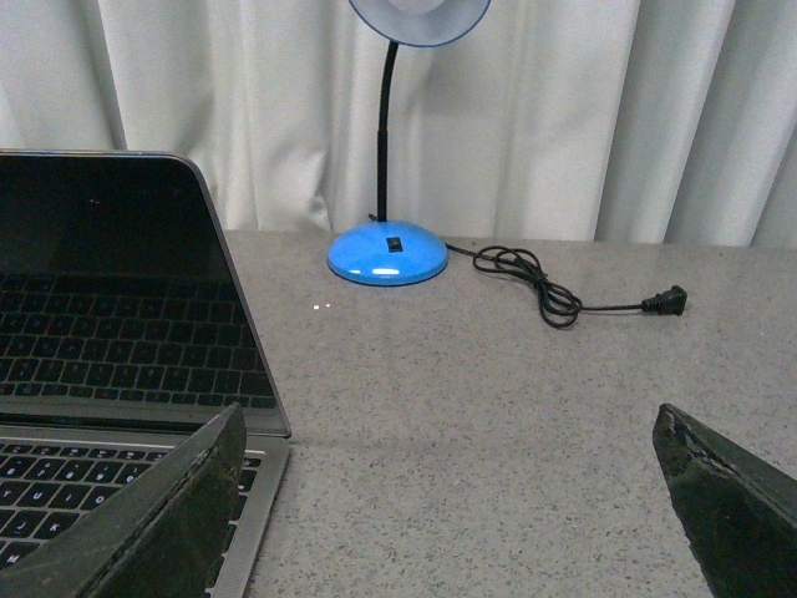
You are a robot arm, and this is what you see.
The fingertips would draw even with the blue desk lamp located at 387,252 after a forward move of 42.2 cm.
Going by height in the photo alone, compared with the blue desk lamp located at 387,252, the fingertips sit lower.
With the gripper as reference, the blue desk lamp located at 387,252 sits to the left.
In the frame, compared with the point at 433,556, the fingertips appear higher.
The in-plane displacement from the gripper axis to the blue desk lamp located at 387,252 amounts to 2.2 cm left and 15.2 cm down.
